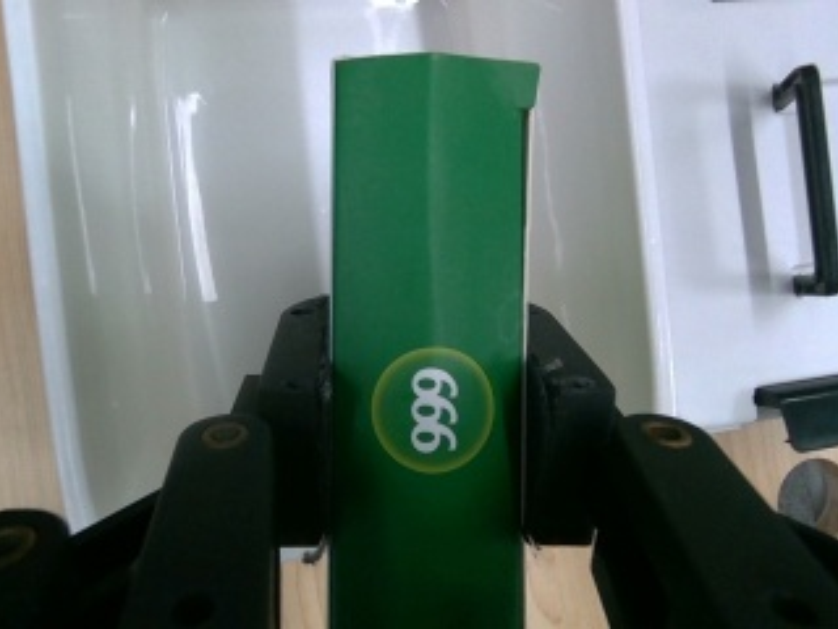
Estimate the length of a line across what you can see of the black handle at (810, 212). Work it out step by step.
Physical size ≈ 10.3 cm
Edge pixels: (793, 68), (821, 295)
Size in pixels = √((821 − 793)² + (295 − 68)²) = 229 px
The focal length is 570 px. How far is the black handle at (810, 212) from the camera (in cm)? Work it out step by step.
Distance = focal length × physical size / size in pixels = 570 × 10.3 / 229 = 25.6 cm
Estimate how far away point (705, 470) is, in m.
0.066
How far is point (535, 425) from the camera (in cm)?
8.1
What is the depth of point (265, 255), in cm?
28.2
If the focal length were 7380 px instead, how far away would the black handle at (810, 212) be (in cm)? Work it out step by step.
Distance = focal length × physical size / size in pixels = 7380 × 10.3 / 229 = 331.9 cm
